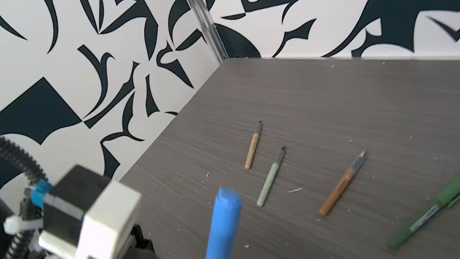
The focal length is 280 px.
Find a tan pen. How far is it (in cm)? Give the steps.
Location: (344, 183)
Edge pixels: (321, 215), (365, 151)
Span in pixels = √((365 − 321)² + (215 − 151)²) = 78 px
True span ≈ 12.2 cm
Distance from the camera = focal length × true span / span in pixels = 280 × 12.2 / 78 = 43.8 cm
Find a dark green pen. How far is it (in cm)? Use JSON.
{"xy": [456, 190], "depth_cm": 33.8}
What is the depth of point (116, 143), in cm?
78.3
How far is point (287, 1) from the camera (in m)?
0.670
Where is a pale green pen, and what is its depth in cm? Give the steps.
Location: (275, 165)
Edge pixels: (258, 205), (283, 146)
Span in pixels = √((283 − 258)² + (205 − 146)²) = 64 px
True span ≈ 11.8 cm
Distance from the camera = focal length × true span / span in pixels = 280 × 11.8 / 64 = 51.6 cm
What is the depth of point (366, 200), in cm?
39.0
